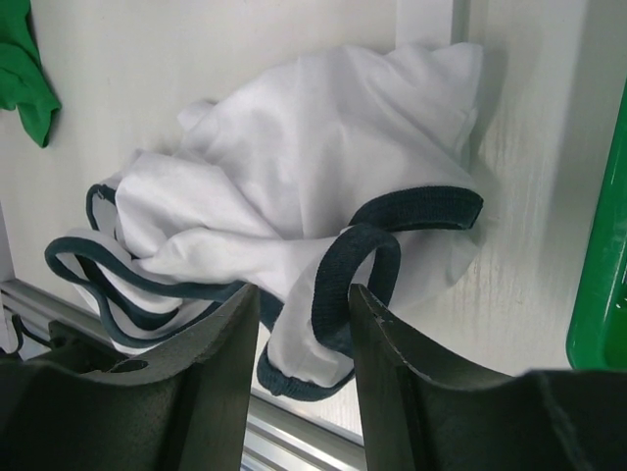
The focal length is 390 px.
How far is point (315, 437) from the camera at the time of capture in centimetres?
31.7

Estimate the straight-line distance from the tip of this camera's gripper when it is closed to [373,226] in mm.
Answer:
56

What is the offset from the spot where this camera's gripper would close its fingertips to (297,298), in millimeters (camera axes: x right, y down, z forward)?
(-3, 6, 22)

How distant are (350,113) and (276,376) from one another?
12.5 centimetres

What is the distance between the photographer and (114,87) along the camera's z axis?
0.37 metres

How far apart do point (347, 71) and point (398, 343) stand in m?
0.15

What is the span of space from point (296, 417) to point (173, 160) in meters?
0.23

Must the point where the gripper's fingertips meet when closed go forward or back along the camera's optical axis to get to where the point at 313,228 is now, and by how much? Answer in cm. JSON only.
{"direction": "forward", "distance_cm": 5.2}

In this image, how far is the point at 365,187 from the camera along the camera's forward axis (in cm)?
19.0

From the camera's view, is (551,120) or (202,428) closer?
(202,428)

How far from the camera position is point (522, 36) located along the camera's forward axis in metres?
0.18

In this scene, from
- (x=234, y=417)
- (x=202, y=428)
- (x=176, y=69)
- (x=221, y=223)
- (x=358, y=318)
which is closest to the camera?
(x=202, y=428)

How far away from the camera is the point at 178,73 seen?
31.8cm

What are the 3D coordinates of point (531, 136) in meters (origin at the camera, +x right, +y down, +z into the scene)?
(0.108, -0.050, 0.188)

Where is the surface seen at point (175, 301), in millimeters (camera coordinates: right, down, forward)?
(-99, 45, 276)

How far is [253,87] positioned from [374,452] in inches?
7.92

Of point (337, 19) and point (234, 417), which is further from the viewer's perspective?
point (337, 19)

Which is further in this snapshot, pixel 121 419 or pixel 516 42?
pixel 516 42

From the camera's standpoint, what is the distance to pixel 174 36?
31.2cm

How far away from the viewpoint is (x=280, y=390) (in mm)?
176

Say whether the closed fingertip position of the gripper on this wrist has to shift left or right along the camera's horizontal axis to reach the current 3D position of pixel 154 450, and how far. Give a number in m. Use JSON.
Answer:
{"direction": "left", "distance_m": 0.019}

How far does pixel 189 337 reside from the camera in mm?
92

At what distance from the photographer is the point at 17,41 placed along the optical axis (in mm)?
436

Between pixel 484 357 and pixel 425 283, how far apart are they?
0.191 ft

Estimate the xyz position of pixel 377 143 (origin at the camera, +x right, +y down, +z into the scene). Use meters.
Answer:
(0.029, -0.044, 0.176)

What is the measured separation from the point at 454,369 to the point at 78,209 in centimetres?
50.3

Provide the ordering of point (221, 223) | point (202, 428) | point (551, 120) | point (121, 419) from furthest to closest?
1. point (221, 223)
2. point (551, 120)
3. point (202, 428)
4. point (121, 419)
